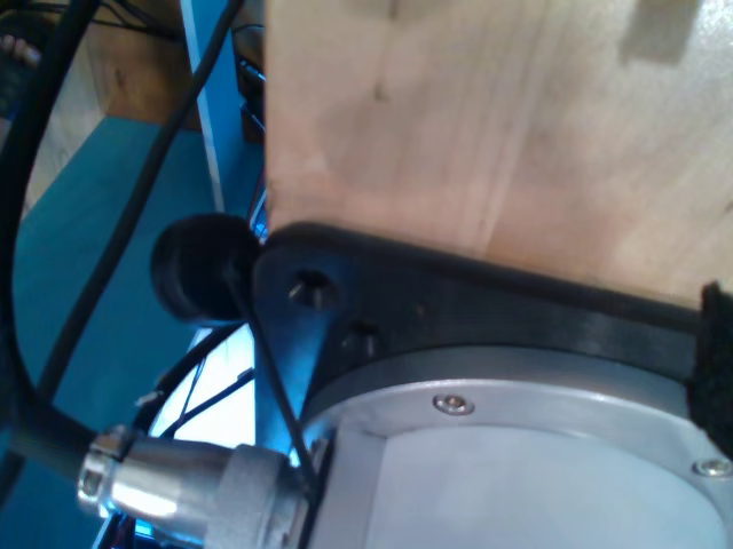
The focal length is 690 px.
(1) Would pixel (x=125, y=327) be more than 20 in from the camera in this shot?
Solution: Yes.
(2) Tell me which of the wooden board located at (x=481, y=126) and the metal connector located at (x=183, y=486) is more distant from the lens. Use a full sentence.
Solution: For the wooden board located at (x=481, y=126) versus the metal connector located at (x=183, y=486), the deeper object is the metal connector.
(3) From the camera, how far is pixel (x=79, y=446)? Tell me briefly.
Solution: The range from the camera to pixel (x=79, y=446) is 15 cm.
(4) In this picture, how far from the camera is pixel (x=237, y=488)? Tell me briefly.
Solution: Along the camera's viewing axis, pixel (x=237, y=488) is 14 cm out.
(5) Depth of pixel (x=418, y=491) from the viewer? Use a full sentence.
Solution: The estimated depth of pixel (x=418, y=491) from the camera is 15 cm.
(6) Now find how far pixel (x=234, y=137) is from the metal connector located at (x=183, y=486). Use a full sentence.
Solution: The segment joining the metal connector located at (x=183, y=486) and pixel (x=234, y=137) has a length of 97 cm.
